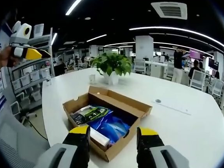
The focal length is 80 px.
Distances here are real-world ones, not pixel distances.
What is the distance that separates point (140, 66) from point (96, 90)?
3039mm

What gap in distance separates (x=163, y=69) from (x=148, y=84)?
272.1 centimetres

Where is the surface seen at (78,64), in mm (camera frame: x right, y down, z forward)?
(-2306, -1357, 5155)

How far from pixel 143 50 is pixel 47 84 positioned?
17.983 ft

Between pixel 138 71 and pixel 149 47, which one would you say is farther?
pixel 149 47

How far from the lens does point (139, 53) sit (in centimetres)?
504.3

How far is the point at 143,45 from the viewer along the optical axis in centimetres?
479.2

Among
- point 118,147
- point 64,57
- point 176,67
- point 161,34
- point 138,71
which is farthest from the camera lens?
point 64,57

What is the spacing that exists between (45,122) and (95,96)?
0.32 m

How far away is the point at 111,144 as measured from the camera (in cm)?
18.5

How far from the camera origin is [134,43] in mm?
5211

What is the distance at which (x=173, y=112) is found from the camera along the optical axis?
0.34m

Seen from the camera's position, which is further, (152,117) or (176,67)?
(176,67)

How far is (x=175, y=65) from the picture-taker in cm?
194.9

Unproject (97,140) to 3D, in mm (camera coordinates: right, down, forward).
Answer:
(-42, 154, 185)

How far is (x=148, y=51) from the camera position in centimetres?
479.3

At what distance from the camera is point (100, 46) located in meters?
5.86

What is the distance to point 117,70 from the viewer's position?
0.66m

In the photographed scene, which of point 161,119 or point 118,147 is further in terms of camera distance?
point 161,119

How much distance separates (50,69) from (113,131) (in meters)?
2.46

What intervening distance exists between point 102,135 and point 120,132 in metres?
0.06

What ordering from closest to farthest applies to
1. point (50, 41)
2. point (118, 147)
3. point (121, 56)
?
point (118, 147), point (121, 56), point (50, 41)

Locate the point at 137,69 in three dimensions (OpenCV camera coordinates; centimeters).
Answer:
(104.1, -58.9, 323.3)
